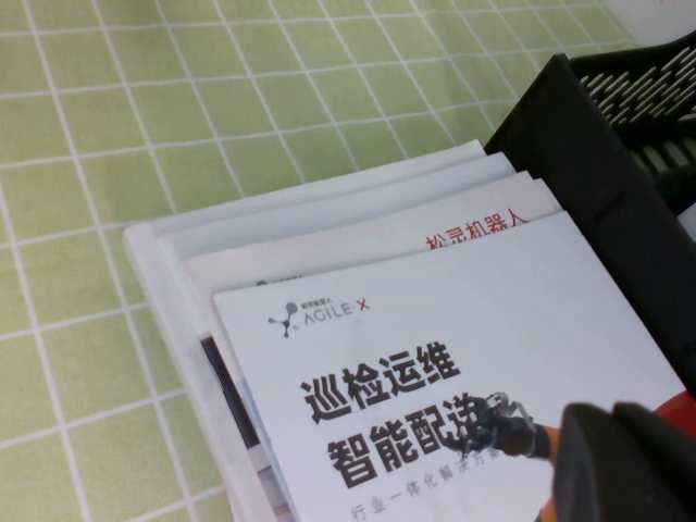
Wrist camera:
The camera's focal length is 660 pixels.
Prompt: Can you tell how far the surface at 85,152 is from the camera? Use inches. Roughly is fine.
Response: 14

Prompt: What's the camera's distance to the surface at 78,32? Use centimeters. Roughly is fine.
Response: 41

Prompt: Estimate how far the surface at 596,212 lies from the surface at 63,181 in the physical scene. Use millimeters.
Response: 280

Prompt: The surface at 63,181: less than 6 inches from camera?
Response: no

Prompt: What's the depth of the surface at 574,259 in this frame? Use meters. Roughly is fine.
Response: 0.34

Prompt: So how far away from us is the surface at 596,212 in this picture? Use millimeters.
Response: 345

